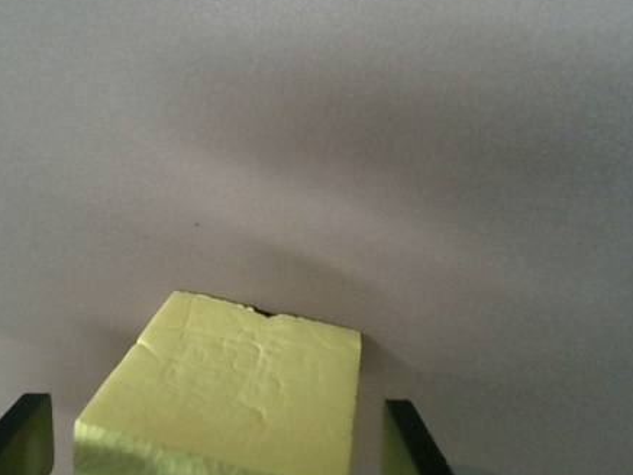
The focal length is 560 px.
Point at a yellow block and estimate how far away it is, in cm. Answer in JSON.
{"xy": [215, 435], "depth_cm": 12.2}
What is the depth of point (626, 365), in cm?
15.4
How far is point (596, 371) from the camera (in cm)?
15.6
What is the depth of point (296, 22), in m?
0.141
